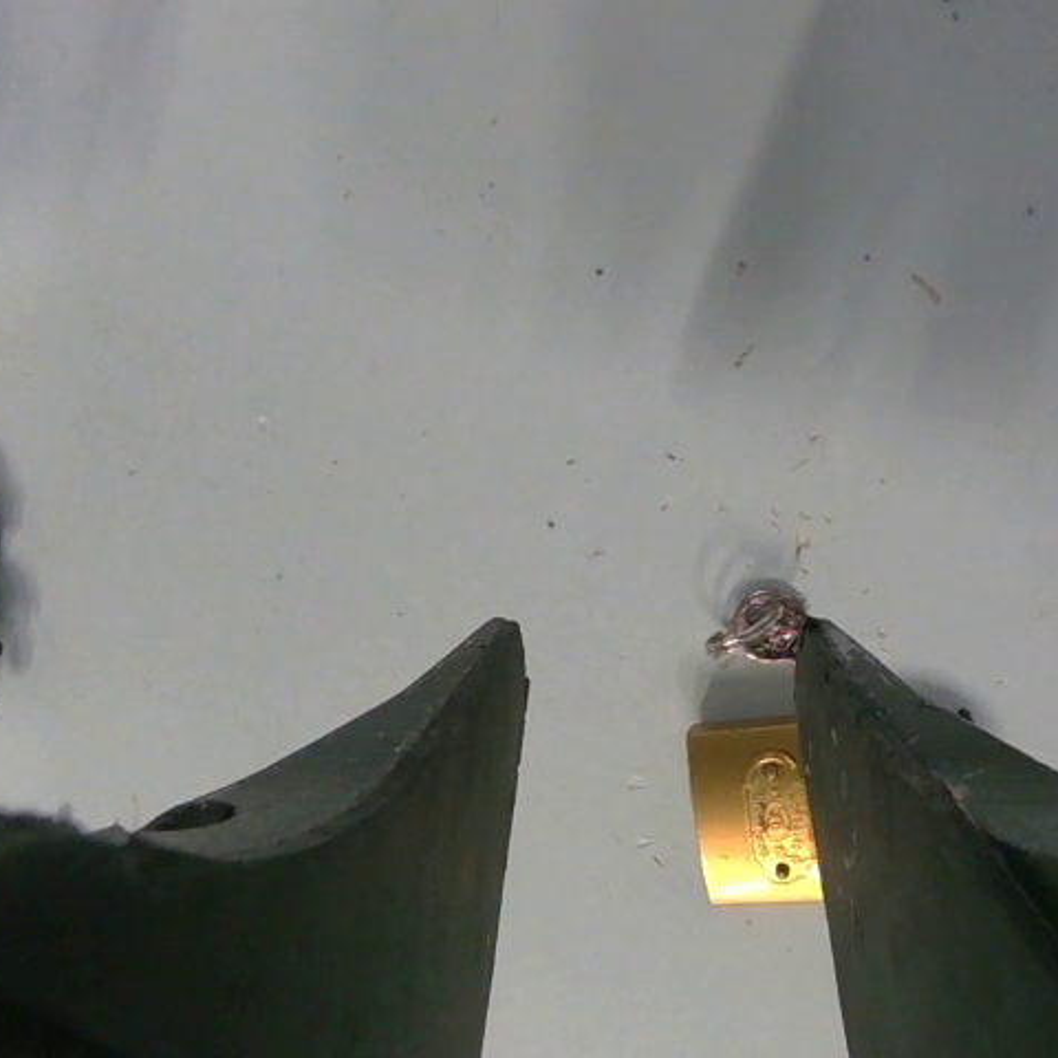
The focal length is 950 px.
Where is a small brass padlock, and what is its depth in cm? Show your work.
Pixel: (754, 836)
Opposite edges: (740, 720), (764, 902)
Span in the image = √((764 - 740)² + (902 - 720)²) = 184 px
True span ≈ 3.6 cm
Distance = focal length · true span / span in the image = 950 · 3.6 / 184 = 18.6 cm
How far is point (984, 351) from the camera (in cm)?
18.2
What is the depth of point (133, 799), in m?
0.23
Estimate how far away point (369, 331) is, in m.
0.21
